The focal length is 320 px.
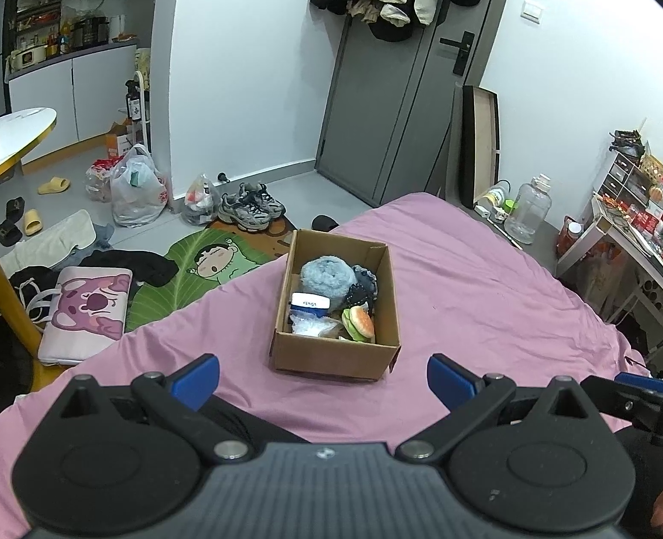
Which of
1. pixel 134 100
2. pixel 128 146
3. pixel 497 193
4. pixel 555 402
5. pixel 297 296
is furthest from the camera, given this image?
pixel 128 146

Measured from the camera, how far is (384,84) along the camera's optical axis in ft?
4.345

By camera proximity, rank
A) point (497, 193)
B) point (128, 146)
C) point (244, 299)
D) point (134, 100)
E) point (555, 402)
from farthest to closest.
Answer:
1. point (128, 146)
2. point (134, 100)
3. point (497, 193)
4. point (244, 299)
5. point (555, 402)

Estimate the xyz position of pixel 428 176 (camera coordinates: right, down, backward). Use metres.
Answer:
(0.449, -0.431, -1.388)

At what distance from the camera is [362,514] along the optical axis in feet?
0.135

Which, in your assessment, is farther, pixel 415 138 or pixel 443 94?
pixel 415 138

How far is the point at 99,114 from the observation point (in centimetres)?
155.1

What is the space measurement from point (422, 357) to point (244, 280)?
1.017 feet

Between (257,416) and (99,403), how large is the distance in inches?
12.51

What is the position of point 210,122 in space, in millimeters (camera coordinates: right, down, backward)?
(-505, -625, -1178)

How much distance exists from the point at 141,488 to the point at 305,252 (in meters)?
0.476

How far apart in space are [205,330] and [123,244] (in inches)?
38.49

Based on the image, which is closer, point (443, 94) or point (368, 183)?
point (443, 94)

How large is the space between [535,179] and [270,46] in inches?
45.79

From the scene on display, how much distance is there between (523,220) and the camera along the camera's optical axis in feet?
2.774

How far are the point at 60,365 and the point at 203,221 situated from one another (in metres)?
0.824

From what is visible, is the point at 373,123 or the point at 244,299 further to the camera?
the point at 373,123

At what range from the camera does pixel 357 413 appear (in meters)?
0.380

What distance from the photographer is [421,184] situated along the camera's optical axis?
1.429m

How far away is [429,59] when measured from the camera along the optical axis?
43.92 inches

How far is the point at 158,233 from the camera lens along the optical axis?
1.188 meters

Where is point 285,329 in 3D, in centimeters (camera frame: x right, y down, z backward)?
(-6.4, 8.5, -44.0)

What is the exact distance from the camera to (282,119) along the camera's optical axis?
4.771 ft
